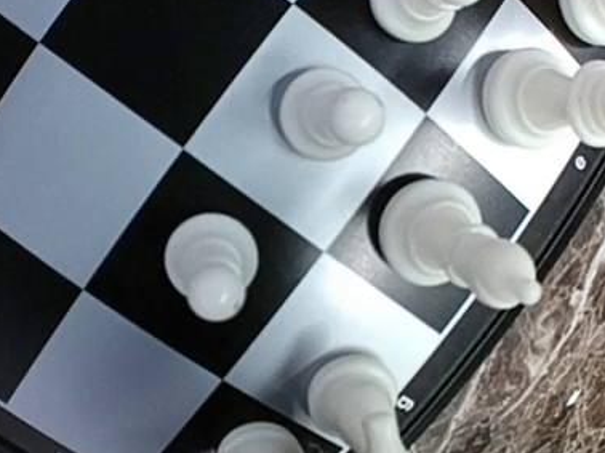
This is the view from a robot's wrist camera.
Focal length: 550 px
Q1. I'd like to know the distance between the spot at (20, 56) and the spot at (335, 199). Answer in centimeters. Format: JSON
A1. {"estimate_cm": 6.1}

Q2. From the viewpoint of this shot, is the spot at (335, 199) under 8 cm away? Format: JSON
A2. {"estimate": false}

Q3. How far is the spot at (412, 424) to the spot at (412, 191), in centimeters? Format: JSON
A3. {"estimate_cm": 5.2}

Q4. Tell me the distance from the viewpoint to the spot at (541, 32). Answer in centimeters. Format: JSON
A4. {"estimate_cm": 10.0}

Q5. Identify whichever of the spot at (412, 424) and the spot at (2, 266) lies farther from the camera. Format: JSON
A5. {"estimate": "spot at (412, 424)"}

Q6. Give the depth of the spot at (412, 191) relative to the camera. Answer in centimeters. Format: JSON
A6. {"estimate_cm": 9.7}

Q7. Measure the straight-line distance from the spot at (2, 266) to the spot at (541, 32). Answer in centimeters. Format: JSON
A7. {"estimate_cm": 11.4}

